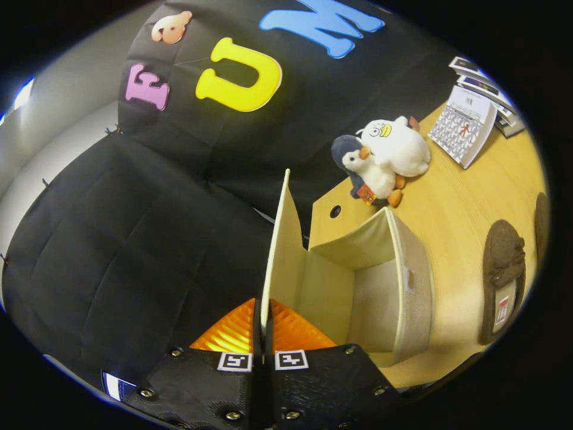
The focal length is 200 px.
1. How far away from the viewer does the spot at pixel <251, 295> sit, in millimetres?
810 millimetres
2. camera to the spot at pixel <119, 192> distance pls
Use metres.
0.632 metres
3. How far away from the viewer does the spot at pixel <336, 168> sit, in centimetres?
74.7 centimetres
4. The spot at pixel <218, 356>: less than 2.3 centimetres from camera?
No
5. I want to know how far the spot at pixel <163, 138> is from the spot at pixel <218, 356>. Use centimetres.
104.0 centimetres
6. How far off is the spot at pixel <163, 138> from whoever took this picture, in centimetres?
76.4 centimetres
